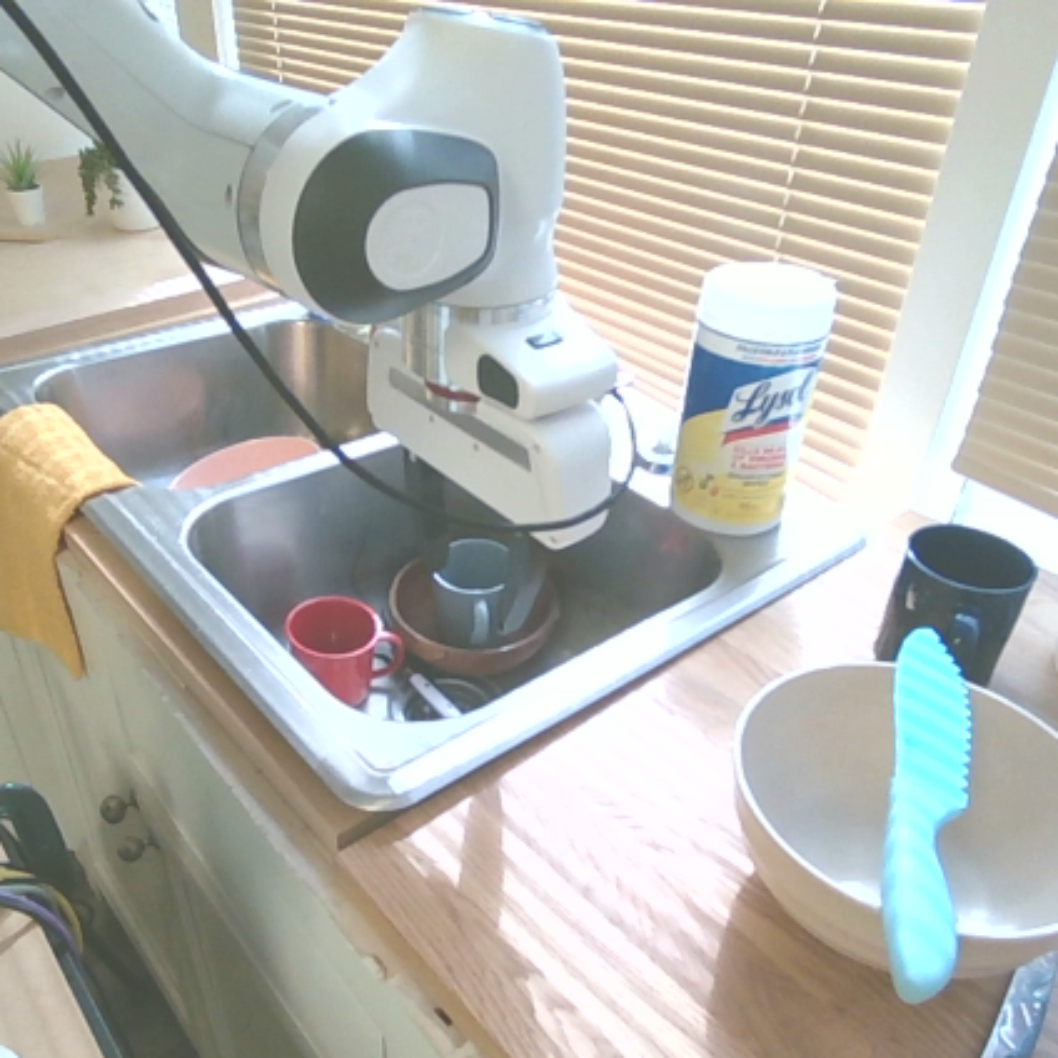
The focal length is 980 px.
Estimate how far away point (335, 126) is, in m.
0.415
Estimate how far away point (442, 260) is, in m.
0.446
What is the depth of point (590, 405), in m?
0.522
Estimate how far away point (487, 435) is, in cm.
56.3
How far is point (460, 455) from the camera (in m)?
0.590
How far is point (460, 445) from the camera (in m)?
0.586
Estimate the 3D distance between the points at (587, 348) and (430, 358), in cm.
8.5
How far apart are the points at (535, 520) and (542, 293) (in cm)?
12.2
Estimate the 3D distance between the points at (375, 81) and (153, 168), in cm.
12.0
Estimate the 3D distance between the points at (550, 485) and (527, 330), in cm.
8.2
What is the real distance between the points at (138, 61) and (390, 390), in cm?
24.4
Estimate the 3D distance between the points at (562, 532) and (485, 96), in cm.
21.8
